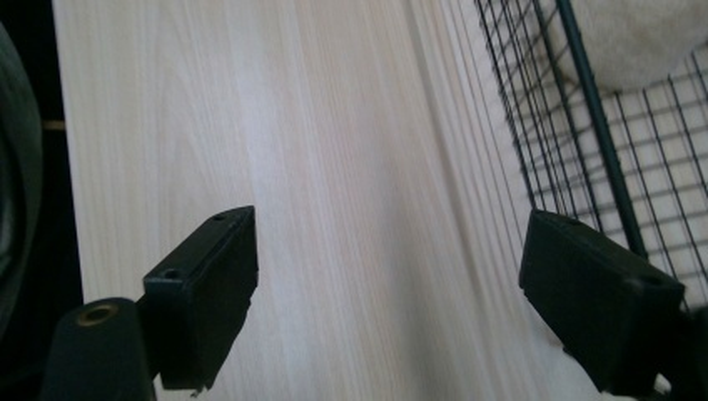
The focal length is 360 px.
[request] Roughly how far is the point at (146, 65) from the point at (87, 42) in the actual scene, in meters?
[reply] about 0.043 meters
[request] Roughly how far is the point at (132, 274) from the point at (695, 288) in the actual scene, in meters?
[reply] about 0.279 meters
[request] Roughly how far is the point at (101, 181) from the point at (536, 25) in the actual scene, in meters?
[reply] about 0.253 meters
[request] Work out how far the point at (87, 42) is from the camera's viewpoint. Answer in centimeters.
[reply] about 21.7 centimeters
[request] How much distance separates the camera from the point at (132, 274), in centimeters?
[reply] about 19.6 centimeters
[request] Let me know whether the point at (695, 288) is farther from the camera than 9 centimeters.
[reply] yes
